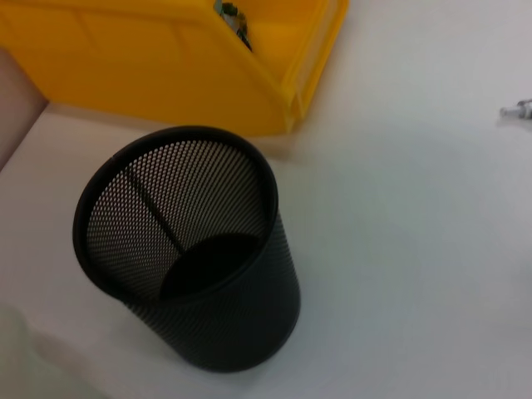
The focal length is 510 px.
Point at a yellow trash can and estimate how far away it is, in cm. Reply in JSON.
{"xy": [166, 66], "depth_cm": 29.9}
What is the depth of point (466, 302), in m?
0.263
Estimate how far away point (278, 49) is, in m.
0.386
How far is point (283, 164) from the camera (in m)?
0.331
